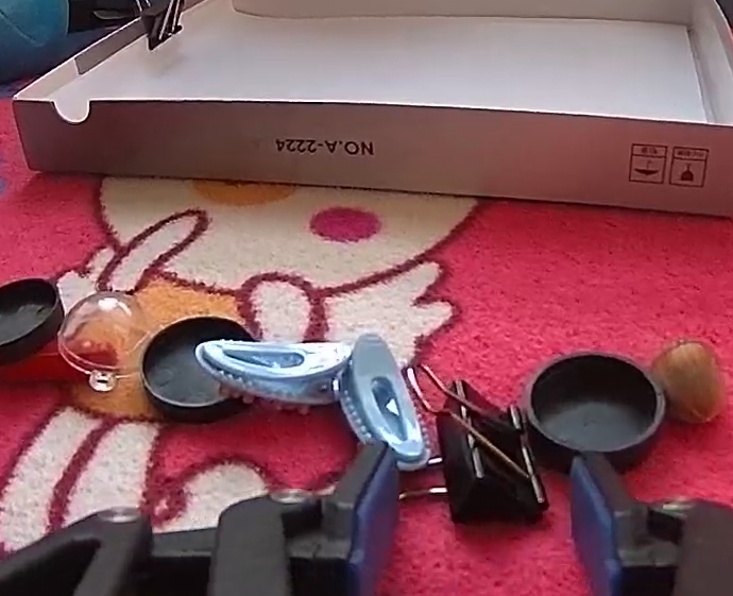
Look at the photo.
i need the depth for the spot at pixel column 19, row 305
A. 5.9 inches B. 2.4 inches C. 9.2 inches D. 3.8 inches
C.
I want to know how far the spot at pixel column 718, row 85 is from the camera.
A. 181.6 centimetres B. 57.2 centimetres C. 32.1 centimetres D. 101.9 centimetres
C.
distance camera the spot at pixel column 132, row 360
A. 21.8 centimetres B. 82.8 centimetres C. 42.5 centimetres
A.
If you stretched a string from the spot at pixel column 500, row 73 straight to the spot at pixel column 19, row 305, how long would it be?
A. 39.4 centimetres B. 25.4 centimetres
B.
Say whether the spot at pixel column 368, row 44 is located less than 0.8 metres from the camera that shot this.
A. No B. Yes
B.
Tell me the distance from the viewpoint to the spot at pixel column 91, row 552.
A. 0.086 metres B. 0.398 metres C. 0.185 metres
A.
